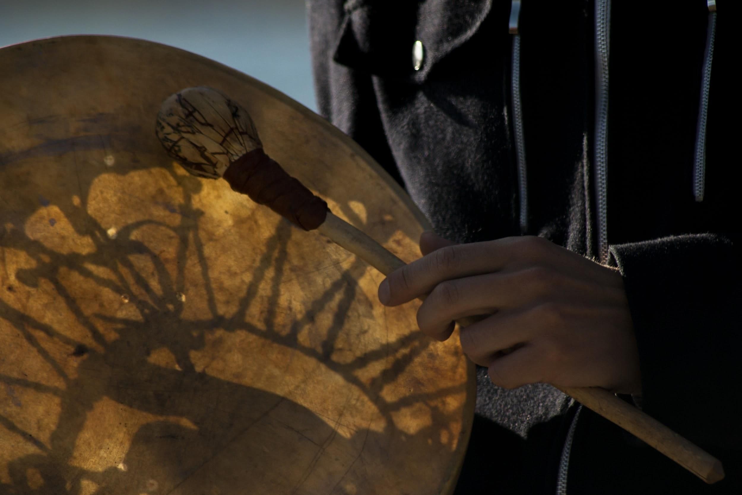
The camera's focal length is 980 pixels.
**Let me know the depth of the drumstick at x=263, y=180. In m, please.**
Roughly 0.535 m

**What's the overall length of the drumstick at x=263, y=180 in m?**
Roughly 0.368 m

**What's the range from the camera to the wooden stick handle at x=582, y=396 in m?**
Roughly 0.510 m

